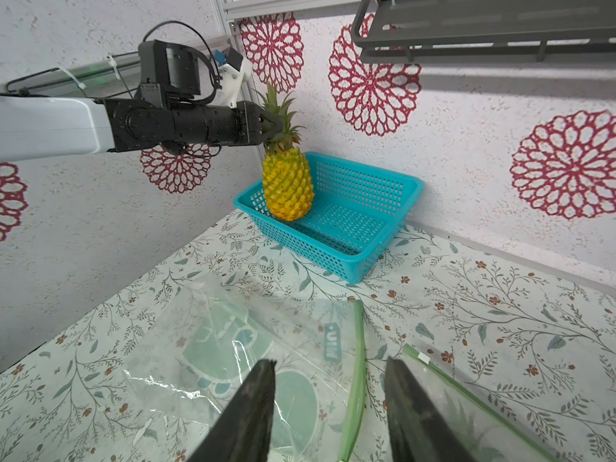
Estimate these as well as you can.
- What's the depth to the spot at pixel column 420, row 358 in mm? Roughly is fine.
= 349
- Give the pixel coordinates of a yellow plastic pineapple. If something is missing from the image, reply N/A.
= column 287, row 184
